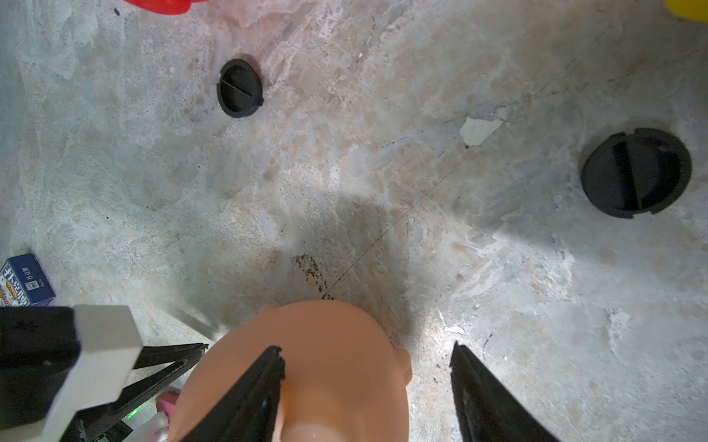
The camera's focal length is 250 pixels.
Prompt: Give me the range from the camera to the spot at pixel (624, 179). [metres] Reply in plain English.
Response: Relative to the camera, the spot at pixel (624, 179) sits at a depth of 0.118 m.

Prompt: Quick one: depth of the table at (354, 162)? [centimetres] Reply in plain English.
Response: Measured from the camera, the table at (354, 162) is 16.1 cm away.

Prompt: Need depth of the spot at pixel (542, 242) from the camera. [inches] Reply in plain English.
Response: The camera sees the spot at pixel (542, 242) at a depth of 5.4 in.

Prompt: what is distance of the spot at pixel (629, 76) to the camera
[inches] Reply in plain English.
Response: Along the camera's viewing axis, the spot at pixel (629, 76) is 4.6 in out.

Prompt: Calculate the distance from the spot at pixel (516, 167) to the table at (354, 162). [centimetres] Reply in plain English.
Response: The actual distance between the spot at pixel (516, 167) and the table at (354, 162) is close to 9.2 cm.

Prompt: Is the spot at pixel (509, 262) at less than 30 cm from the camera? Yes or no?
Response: Yes.

